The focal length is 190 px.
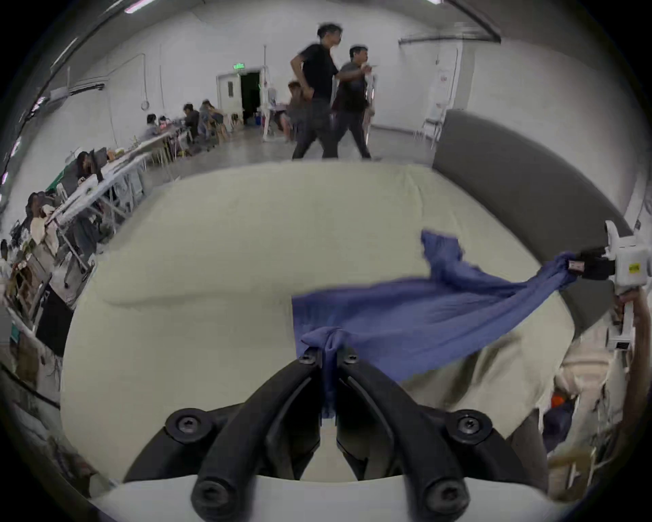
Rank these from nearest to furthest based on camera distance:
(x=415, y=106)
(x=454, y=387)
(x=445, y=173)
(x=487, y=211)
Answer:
(x=454, y=387), (x=487, y=211), (x=445, y=173), (x=415, y=106)

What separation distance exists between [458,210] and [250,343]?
0.997 metres

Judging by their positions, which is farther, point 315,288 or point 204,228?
point 204,228

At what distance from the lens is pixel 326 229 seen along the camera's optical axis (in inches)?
23.50

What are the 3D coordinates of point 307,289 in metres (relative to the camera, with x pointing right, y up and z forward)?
(-0.044, -0.063, 0.443)

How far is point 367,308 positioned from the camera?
1.313ft

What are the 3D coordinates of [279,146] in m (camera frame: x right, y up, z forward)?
(-0.884, 2.178, 3.187)

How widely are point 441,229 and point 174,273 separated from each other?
35.74 inches

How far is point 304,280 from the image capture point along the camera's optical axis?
0.460 m

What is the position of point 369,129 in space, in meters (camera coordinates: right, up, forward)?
(1.510, 4.614, 5.629)

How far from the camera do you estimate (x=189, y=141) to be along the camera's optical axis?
2.916 meters

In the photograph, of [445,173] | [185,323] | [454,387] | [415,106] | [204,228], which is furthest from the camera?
[415,106]

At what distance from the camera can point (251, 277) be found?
45.6cm

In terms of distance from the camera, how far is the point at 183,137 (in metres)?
2.782

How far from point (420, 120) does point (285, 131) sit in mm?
6157

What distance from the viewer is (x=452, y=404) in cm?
25.7

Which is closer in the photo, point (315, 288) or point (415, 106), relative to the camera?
point (315, 288)

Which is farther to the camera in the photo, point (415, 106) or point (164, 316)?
point (415, 106)

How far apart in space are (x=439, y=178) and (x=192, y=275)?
142.6 centimetres

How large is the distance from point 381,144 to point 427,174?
351.8cm

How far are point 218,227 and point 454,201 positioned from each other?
3.574ft

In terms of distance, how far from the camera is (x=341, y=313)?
391 millimetres

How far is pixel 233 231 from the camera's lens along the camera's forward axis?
57.7cm
